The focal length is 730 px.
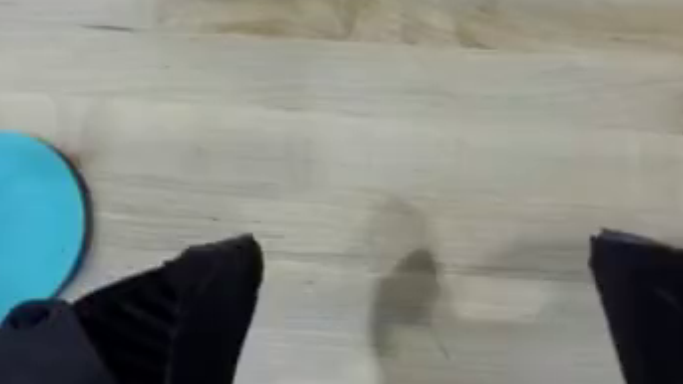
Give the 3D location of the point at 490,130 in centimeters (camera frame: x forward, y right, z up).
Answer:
(42.8, 8.9, 3.7)

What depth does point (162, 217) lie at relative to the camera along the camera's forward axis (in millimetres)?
452

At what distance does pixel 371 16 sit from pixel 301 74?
56mm

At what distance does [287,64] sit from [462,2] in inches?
4.48

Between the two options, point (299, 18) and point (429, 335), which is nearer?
point (429, 335)

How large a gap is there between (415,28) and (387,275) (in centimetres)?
15.1

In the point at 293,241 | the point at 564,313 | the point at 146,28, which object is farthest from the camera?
the point at 146,28

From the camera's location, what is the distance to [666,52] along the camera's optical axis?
0.418m

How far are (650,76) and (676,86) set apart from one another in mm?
16

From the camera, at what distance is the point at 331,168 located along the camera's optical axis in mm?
440

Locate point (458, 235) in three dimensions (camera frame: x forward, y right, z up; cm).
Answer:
(42.3, 6.9, -2.6)

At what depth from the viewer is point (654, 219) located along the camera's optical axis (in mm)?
407

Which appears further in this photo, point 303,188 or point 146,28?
point 146,28

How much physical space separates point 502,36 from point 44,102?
285 mm

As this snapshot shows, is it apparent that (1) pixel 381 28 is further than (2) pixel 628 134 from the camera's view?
Yes

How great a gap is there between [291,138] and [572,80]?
0.172m

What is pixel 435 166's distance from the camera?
0.431 metres

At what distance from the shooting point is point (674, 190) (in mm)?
407

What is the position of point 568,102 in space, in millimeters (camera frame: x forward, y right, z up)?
(423, 135, 54)

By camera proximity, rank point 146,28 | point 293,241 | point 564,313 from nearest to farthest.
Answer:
point 564,313
point 293,241
point 146,28

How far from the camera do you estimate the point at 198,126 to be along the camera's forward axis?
457mm

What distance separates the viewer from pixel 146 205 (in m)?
0.455

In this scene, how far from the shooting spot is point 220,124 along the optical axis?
0.455m
